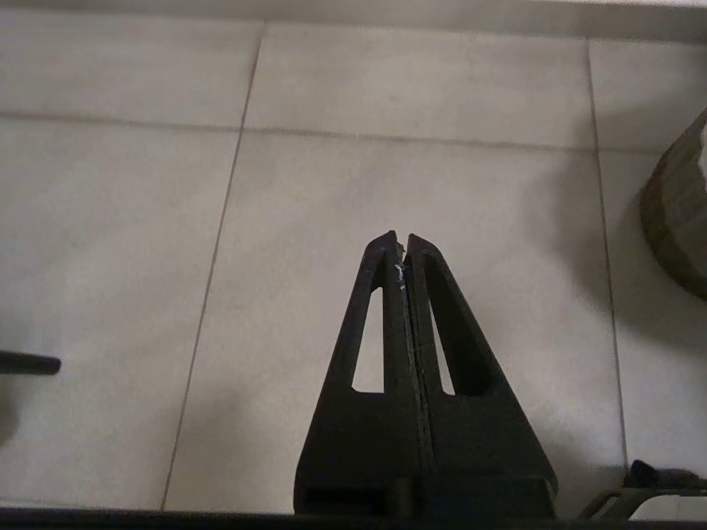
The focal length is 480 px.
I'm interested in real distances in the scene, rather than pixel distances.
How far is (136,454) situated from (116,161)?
46.9 cm

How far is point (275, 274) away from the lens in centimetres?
73.6

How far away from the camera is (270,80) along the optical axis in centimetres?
85.5

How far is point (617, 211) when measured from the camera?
74.9cm

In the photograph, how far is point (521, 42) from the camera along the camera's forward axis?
2.821ft

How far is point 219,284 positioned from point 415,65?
0.508m

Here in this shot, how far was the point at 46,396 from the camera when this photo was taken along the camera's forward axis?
27.00 inches

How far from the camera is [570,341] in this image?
0.686 metres

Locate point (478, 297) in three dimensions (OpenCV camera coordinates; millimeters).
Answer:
(185, 46, 713)

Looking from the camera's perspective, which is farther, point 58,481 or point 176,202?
point 176,202

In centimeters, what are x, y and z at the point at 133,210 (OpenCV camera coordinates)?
(-35.3, -8.9, 77.9)

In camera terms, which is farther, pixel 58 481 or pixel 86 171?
pixel 86 171

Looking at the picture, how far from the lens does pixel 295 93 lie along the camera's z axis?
844 millimetres

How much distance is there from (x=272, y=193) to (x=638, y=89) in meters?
0.648

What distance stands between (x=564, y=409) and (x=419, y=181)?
0.400 m

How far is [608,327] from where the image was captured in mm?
690

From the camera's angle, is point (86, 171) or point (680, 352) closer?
point (680, 352)

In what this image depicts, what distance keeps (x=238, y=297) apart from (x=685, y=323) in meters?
0.654

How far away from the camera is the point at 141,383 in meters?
0.688

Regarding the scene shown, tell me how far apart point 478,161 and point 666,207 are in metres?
0.279

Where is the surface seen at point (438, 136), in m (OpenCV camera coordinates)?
(0.142, -0.216, 0.805)
